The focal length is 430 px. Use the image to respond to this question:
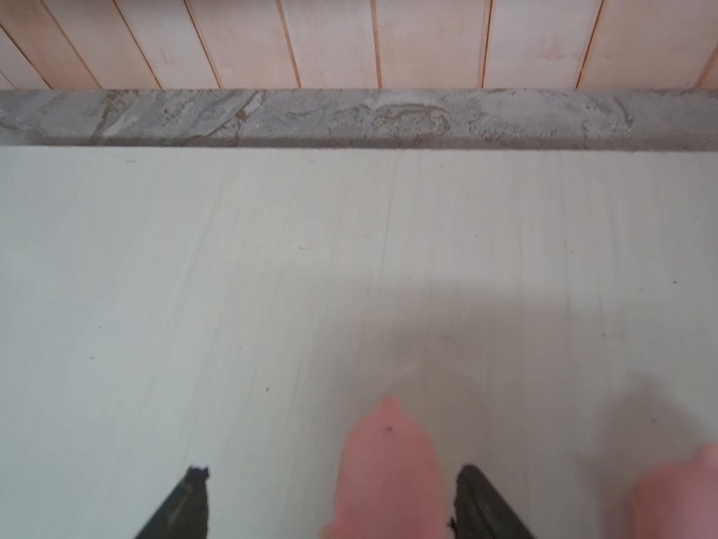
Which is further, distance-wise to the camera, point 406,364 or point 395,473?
point 406,364

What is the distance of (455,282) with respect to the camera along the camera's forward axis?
166 millimetres

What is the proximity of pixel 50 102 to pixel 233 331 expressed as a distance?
367 millimetres

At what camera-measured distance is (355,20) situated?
0.30m

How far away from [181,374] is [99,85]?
37.0cm

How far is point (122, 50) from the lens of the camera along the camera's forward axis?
368 mm

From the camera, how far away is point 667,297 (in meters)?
0.15

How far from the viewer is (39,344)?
0.597 feet

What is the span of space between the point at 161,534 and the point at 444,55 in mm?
317

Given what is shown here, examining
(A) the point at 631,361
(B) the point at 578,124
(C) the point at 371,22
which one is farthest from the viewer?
(C) the point at 371,22

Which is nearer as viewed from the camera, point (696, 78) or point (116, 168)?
point (116, 168)

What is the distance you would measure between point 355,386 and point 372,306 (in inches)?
1.15

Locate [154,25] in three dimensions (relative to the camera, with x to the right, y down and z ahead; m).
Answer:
(-0.174, -0.192, 0.340)

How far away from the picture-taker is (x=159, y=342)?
6.84 inches

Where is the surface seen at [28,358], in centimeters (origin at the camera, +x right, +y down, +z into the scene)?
(-14.5, 3.6, 18.0)

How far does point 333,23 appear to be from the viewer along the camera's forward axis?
30.6cm

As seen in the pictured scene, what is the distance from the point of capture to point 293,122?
31.6 centimetres
